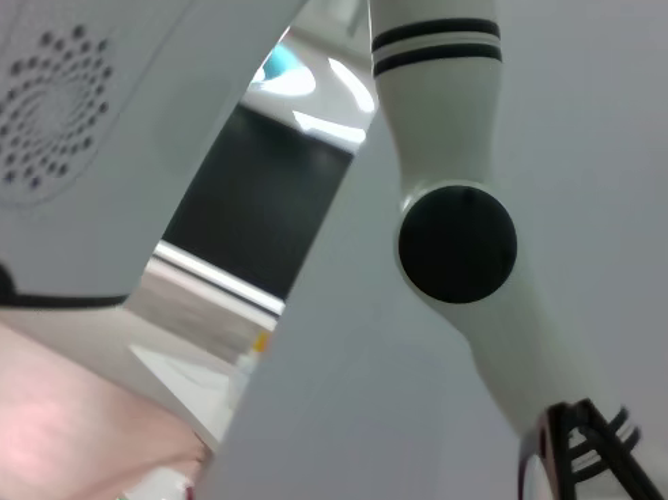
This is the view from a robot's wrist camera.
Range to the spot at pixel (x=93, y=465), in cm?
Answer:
~234.9 cm.
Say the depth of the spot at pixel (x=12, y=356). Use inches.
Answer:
~110.1 in.
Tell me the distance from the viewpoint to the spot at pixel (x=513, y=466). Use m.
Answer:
~0.708 m.
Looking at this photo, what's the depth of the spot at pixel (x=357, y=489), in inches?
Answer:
~29.1 in.
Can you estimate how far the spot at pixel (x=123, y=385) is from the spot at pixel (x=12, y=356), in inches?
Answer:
~15.1 in.
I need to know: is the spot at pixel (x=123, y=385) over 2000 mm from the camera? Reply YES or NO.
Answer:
YES.
